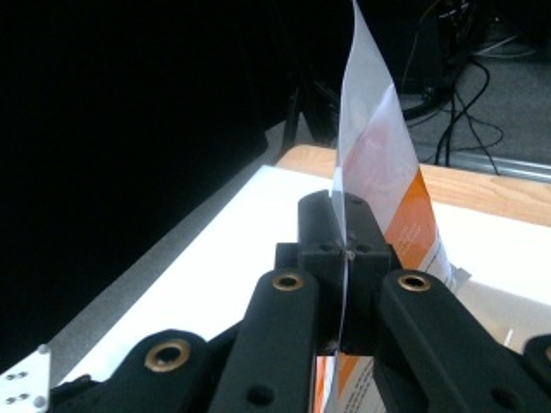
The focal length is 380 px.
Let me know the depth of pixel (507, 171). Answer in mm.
about 1174 mm
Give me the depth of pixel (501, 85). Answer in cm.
about 149.2 cm
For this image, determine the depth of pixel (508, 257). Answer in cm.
about 33.8 cm
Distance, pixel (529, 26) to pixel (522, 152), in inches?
about 27.4 in
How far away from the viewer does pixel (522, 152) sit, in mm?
about 1219 mm
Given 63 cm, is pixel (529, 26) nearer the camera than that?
no
